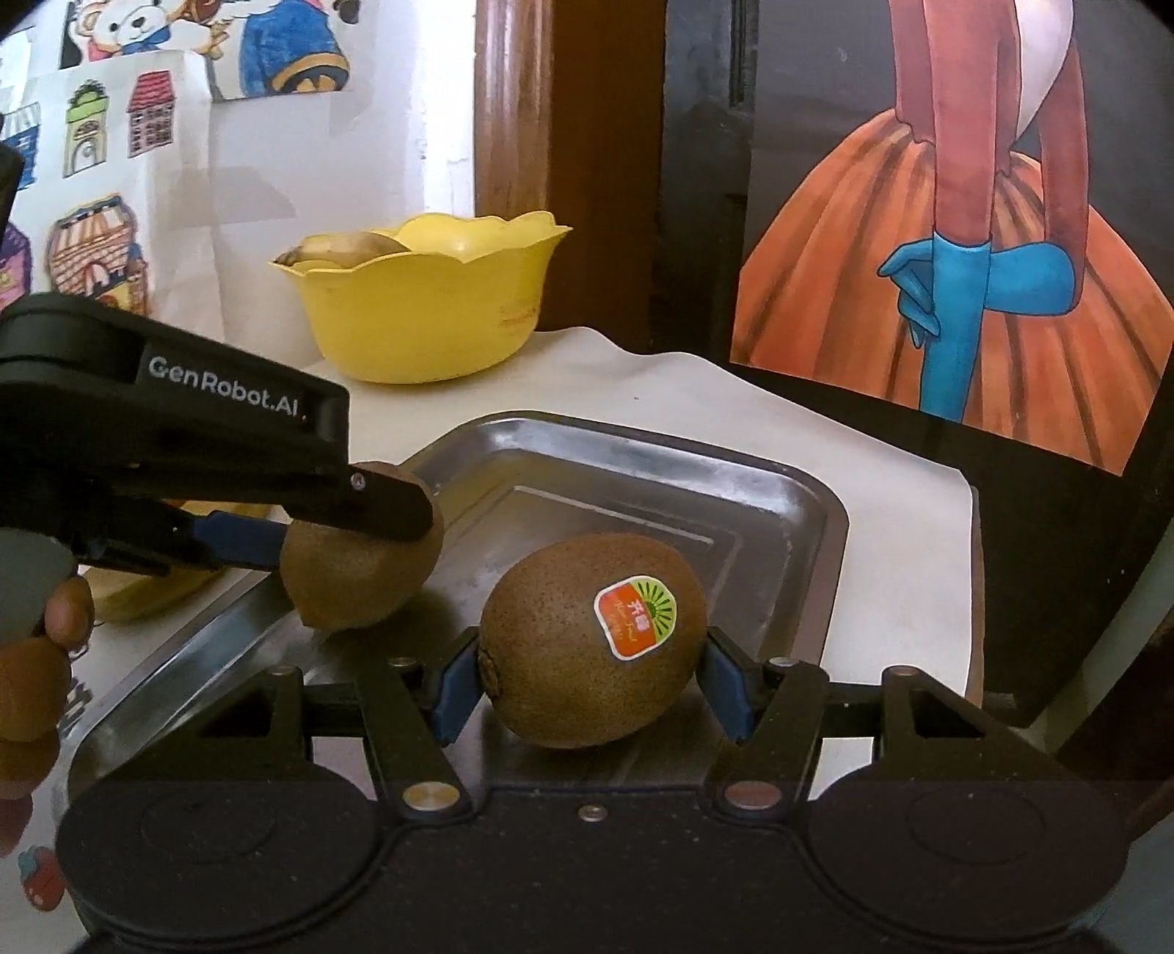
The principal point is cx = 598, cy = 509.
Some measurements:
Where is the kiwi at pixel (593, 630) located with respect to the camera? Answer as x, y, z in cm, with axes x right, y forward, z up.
(0.0, 11.0, -2.5)
